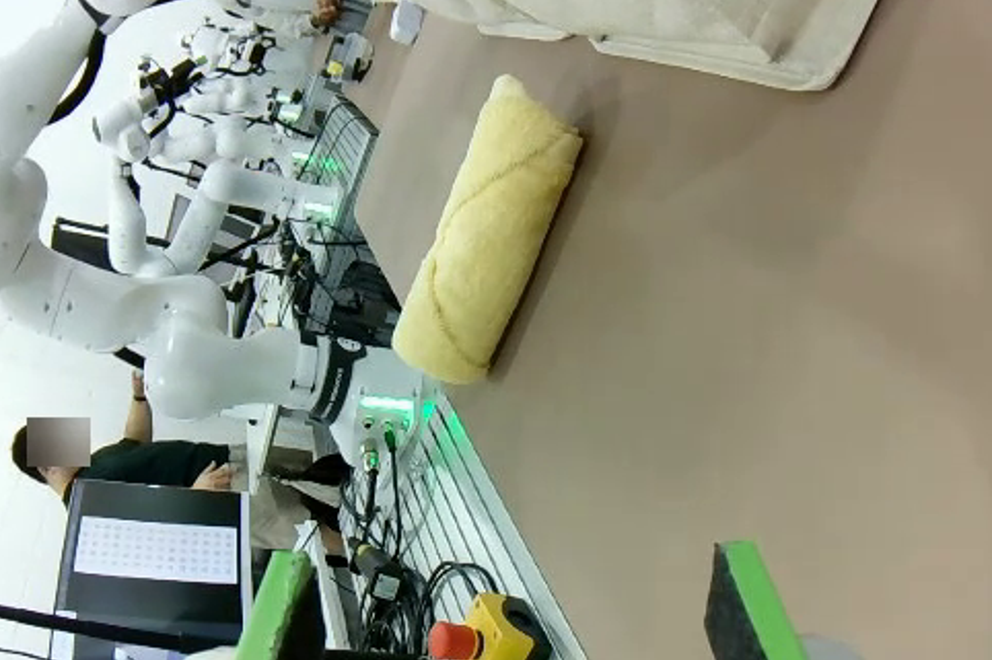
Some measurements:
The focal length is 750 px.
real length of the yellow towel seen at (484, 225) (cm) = 22
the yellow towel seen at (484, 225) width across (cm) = 8
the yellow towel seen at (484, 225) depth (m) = 0.52
